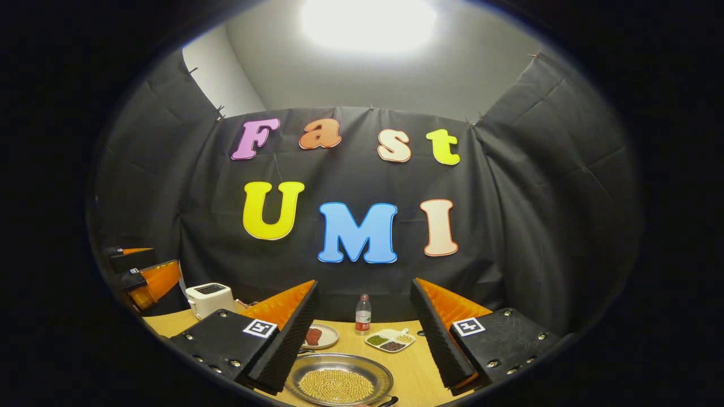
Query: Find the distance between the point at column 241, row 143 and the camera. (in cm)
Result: 82.9
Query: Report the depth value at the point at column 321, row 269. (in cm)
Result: 73.3
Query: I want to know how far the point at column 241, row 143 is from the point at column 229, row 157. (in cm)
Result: 11.9
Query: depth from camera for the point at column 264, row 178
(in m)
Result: 0.818
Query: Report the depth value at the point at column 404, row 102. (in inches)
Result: 79.2
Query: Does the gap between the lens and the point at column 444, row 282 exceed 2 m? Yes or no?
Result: No
